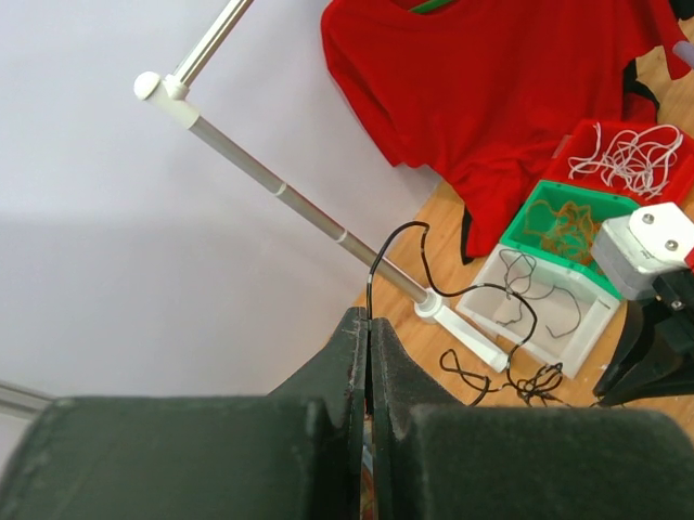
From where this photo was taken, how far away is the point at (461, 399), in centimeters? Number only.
69.6
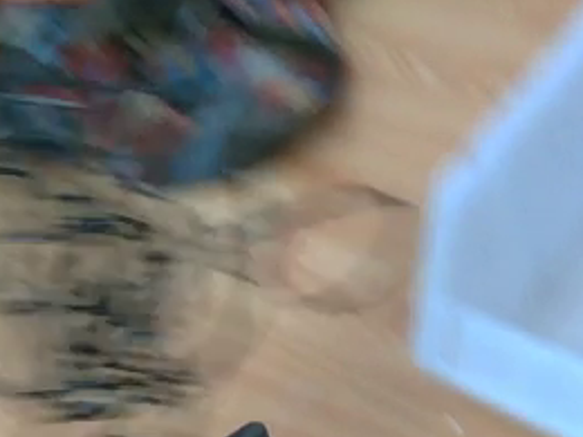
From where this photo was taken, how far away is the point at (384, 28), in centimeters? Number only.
52.6
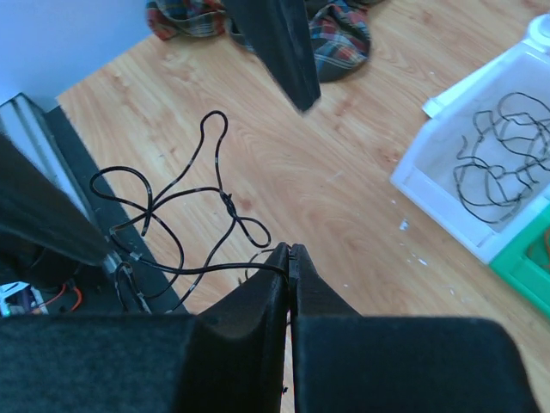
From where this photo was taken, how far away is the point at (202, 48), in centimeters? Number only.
54.7
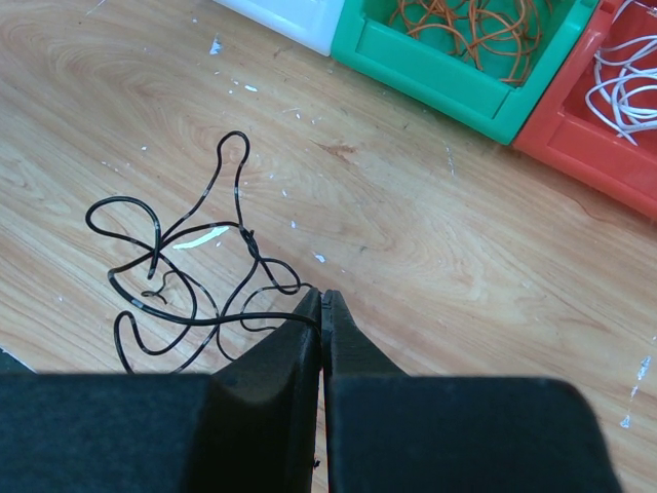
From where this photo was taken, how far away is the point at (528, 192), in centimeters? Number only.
26.9
